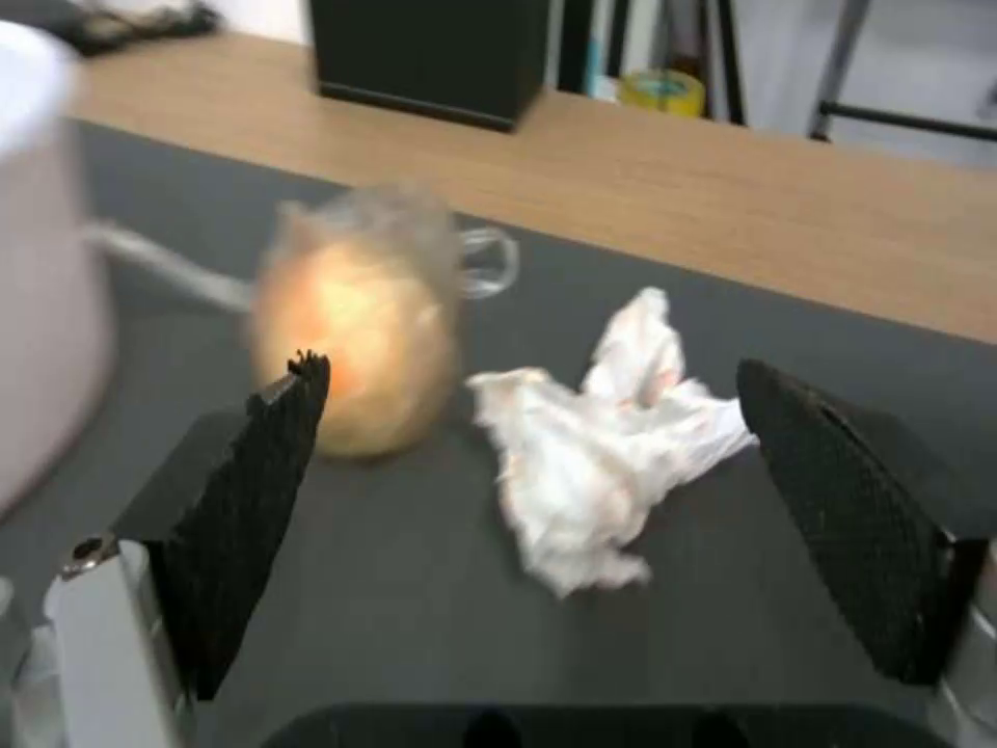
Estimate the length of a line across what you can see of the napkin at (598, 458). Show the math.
Physical span ~ 8.1 cm
Opposite edges: (502, 507), (717, 398)
Span in pixels = sqrt((717 - 502)**2 + (507 - 398)**2) = 241 px
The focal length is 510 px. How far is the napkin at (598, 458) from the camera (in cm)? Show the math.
Depth = focal length * physical span / span in pixels = 510 * 8.1 / 241 = 17.1 cm
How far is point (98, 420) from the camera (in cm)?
19.2
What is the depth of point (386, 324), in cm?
18.5
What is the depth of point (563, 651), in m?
0.149
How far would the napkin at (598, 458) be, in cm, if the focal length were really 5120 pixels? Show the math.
Depth = focal length * physical span / span in pixels = 5120 * 8.1 / 241 = 172.1 cm
